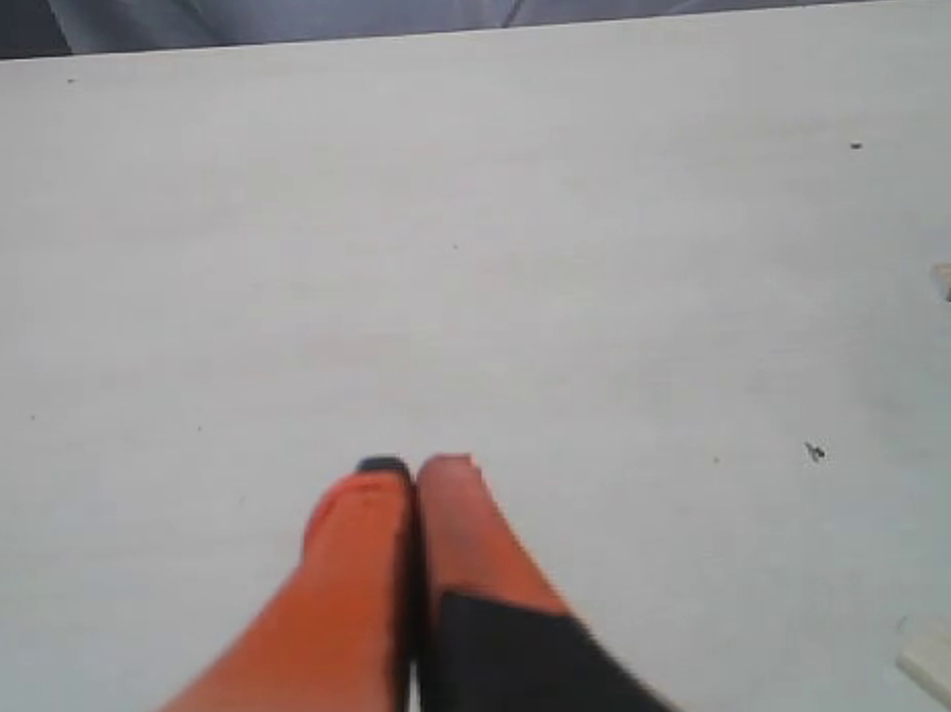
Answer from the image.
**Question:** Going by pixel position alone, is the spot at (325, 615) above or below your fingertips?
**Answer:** In the picture, the spot at (325, 615) is below the fingertips.

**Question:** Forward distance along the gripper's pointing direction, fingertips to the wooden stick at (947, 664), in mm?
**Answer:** It's 124mm.

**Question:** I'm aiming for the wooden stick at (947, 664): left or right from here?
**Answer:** Right!

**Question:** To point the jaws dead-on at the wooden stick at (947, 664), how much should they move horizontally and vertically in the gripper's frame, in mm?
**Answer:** The gripper should go 149mm right and 132mm down.

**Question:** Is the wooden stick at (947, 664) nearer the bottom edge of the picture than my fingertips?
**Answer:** Yes.

